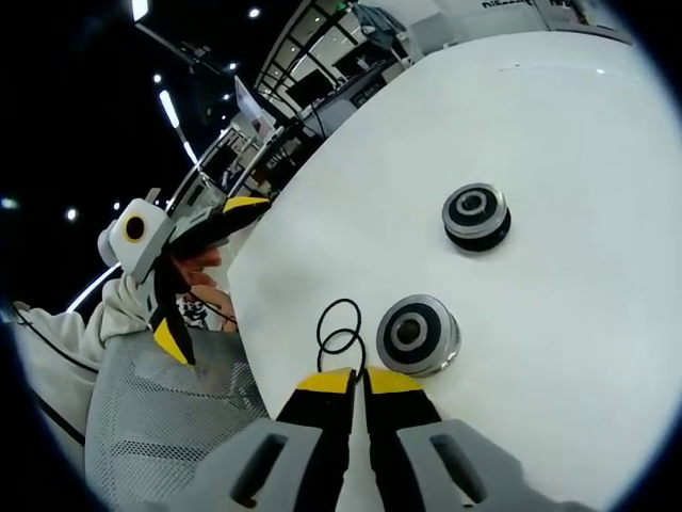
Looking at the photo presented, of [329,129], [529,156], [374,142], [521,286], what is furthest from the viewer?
[329,129]

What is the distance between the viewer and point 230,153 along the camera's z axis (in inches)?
114.45

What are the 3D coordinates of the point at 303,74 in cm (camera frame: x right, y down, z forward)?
(-99.9, -377.2, 327.8)

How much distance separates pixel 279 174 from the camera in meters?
3.343

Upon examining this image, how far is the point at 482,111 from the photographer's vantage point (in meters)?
0.185

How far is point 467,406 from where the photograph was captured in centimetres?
7.8

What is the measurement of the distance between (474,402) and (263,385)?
0.594ft

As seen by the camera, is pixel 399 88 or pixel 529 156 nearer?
pixel 529 156

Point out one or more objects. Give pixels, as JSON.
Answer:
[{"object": "rings", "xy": [341, 301]}]

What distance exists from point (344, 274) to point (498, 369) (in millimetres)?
137

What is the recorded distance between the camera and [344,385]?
81mm

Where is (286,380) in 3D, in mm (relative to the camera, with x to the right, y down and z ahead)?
(-56, 99, 164)

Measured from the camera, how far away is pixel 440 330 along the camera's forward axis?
9.2 cm

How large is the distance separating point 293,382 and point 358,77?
8.376 ft

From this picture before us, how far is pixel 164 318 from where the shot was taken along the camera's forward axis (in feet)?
0.410

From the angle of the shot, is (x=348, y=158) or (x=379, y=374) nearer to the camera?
(x=379, y=374)

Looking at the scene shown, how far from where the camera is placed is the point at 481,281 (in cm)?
10.8

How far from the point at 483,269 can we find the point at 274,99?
216.99 inches
